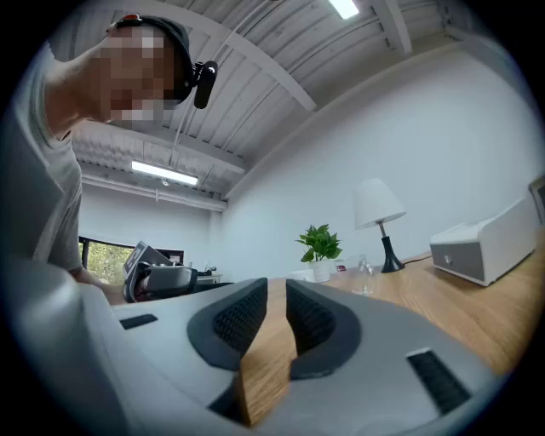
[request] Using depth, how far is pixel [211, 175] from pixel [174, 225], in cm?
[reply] 159.5 cm
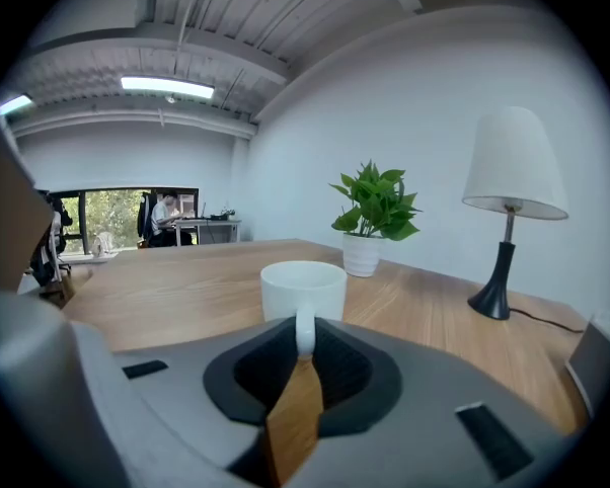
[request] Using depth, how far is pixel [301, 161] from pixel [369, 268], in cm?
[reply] 151.4 cm
